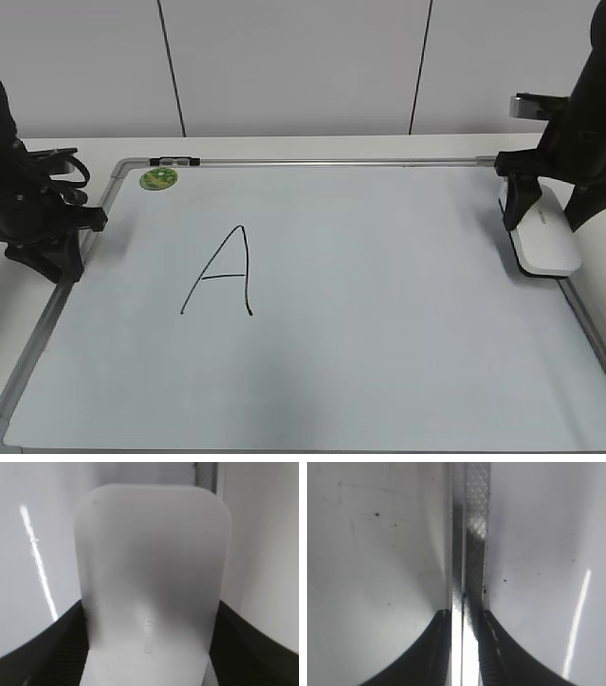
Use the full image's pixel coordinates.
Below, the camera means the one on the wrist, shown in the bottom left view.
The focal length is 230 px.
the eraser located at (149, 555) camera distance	0.10 meters
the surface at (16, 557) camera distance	0.19 meters
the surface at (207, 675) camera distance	0.22 meters
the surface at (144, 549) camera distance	0.09 meters
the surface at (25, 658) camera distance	0.07 meters
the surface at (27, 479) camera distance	0.16 meters
